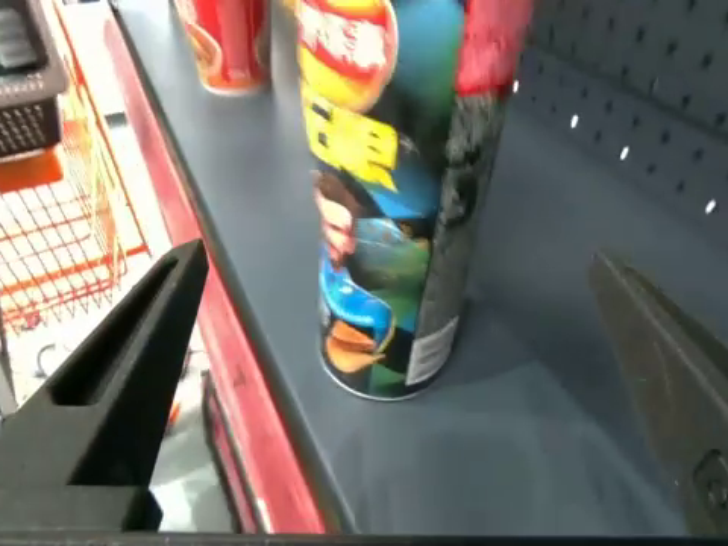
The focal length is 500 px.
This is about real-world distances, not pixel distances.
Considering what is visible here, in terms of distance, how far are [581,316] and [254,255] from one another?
192 millimetres

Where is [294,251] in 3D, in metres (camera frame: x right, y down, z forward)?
(-0.043, -0.014, 0.309)

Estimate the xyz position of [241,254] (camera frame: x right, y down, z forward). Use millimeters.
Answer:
(-75, -11, 304)

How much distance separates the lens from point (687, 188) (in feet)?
1.008

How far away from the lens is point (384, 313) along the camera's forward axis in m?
0.194

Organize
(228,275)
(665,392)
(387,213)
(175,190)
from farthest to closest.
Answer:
1. (175,190)
2. (228,275)
3. (387,213)
4. (665,392)

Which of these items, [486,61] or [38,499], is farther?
[486,61]

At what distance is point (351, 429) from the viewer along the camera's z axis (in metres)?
0.218

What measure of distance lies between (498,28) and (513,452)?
168 millimetres

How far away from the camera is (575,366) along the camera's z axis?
0.248 meters

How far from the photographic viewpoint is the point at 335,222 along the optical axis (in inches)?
6.94

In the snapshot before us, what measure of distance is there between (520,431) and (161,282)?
176 millimetres

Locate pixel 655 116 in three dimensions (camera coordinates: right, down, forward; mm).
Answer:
(187, -101, 315)

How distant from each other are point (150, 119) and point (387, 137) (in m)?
0.347

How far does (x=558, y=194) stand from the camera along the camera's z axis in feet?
1.187

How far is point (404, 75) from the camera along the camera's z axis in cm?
13.1

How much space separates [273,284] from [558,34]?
28.4cm

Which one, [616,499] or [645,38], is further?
[645,38]

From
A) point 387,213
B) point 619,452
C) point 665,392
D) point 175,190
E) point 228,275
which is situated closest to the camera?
point 665,392

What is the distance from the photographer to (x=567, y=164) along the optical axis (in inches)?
15.22

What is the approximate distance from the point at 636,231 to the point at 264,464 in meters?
0.273

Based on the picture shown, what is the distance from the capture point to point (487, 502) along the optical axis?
0.648 feet
